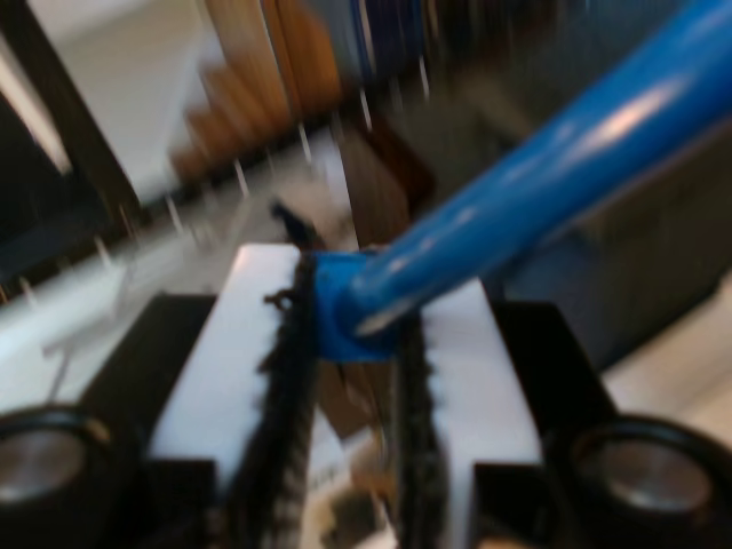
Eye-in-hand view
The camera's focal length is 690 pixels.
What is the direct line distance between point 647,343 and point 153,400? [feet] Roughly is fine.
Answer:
Roughly 6 feet.
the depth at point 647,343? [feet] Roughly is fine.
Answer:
Roughly 5 feet.
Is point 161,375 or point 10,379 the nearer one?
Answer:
Point 161,375.
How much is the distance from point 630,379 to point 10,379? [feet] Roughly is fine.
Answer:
Roughly 9 feet.
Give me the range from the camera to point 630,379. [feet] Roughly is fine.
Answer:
Roughly 6 feet.
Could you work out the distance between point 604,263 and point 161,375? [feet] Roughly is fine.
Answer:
Roughly 4 feet.
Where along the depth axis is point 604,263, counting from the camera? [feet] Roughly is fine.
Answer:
Roughly 4 feet.
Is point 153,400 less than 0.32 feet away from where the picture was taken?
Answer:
Yes.
